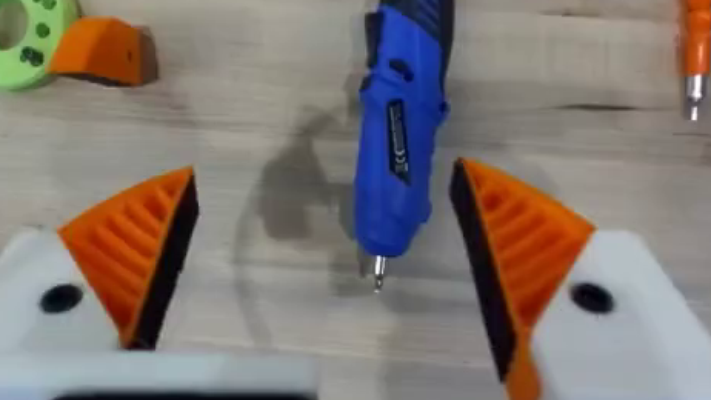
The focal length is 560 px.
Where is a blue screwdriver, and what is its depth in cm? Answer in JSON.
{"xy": [411, 23], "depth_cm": 34.0}
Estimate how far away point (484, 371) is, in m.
0.380
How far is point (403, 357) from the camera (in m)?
0.383
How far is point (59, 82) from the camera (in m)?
0.391
